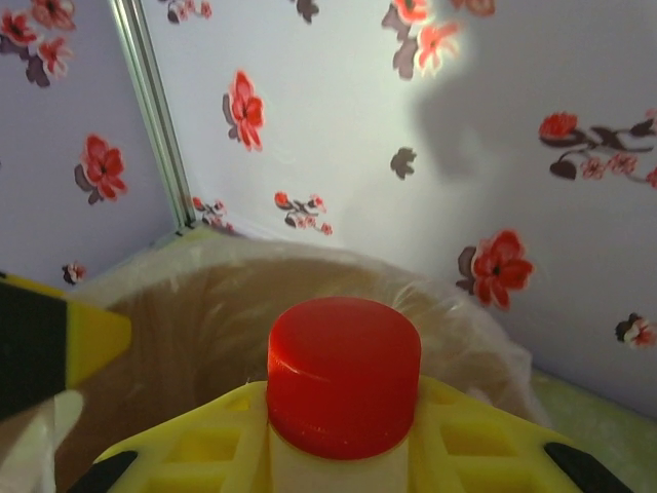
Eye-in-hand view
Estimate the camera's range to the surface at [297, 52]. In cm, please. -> 50.1cm
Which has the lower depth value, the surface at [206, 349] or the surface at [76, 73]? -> The surface at [206, 349]
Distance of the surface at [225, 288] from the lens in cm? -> 22.9cm
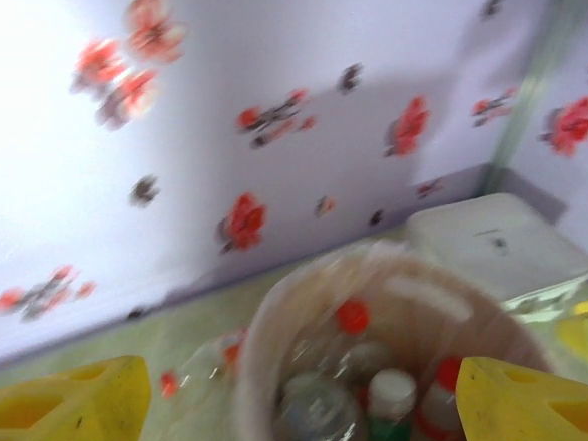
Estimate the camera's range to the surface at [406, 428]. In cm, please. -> 35.4cm
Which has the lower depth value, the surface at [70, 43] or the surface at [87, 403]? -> The surface at [87, 403]
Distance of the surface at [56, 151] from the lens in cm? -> 45.1cm
